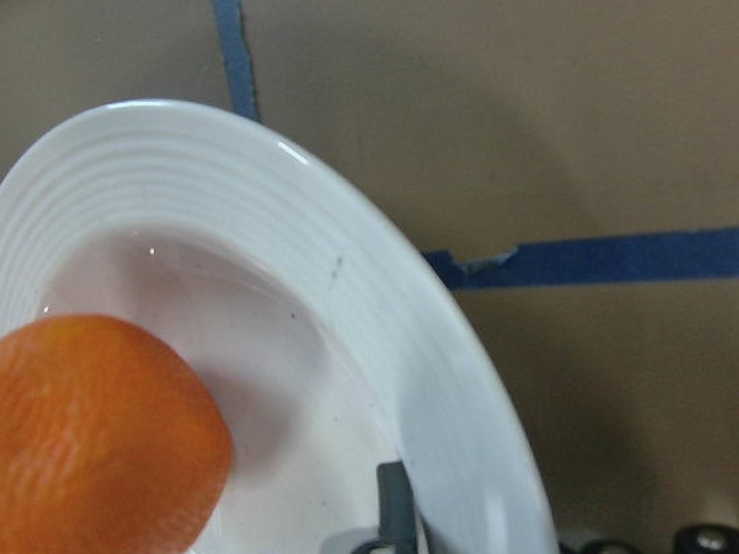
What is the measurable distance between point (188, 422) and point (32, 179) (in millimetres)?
79

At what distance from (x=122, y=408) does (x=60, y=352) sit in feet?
0.069

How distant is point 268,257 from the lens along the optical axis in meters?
0.133

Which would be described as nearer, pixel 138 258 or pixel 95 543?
pixel 95 543

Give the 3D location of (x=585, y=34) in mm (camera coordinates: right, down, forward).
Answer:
(42, -48, 120)

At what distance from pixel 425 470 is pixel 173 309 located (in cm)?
9.4

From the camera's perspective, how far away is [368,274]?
12.0cm

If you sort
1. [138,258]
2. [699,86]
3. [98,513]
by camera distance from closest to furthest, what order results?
[699,86]
[98,513]
[138,258]

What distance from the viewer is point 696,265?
0.119 meters

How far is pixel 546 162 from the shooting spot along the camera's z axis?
0.130m

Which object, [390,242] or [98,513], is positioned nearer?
[390,242]

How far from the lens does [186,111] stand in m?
0.137

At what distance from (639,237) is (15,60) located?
21.5cm

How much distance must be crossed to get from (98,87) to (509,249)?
144mm

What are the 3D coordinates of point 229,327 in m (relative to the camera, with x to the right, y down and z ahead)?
(-0.039, 0.014, 0.174)

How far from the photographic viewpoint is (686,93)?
113mm

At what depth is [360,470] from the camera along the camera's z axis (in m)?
0.166

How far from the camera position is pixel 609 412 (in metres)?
0.134

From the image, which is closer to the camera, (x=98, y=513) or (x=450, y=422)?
(x=450, y=422)

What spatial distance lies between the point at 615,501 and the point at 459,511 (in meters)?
0.046

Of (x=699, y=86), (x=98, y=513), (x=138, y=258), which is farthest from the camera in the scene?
(x=138, y=258)

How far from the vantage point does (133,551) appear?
0.154 meters

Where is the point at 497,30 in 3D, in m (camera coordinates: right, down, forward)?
(0.027, -0.052, 0.129)
